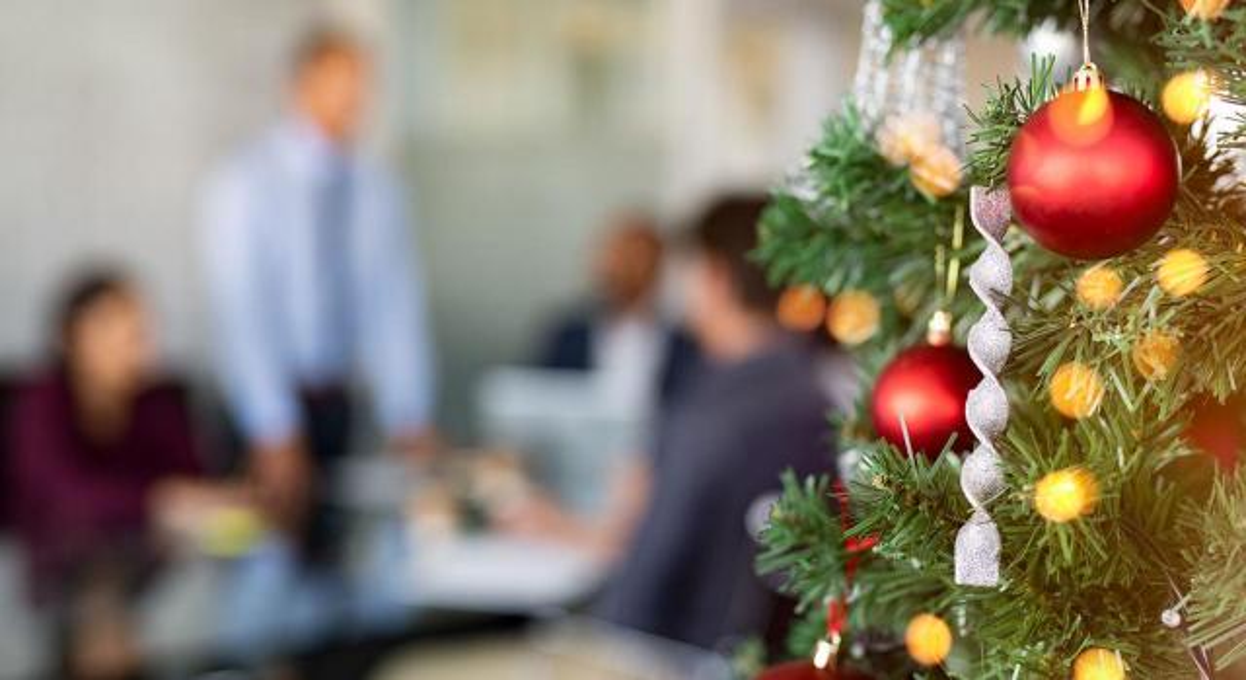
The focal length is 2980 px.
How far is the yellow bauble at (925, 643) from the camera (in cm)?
117.1
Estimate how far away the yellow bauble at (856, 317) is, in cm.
131.3
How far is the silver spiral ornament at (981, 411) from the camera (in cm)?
105.8
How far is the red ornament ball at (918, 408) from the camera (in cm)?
113.1
